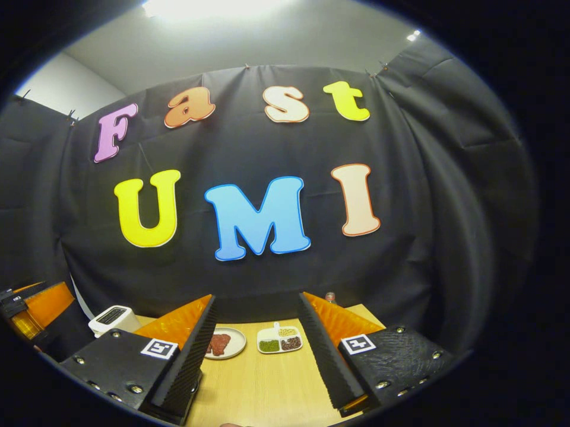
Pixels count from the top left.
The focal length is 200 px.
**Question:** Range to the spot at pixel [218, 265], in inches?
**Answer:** Roughly 24.9 inches from the viewpoint.

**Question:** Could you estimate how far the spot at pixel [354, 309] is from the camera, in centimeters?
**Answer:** I'd estimate 69.1 centimeters.

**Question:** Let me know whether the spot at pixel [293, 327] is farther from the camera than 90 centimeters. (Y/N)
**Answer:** N.

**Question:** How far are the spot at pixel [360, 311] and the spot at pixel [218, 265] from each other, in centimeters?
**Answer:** Looks like 63.0 centimeters.

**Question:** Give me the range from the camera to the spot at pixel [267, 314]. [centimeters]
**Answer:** 67.2 centimeters from the camera.

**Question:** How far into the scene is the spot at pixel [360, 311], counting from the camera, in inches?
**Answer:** It's 26.2 inches away.

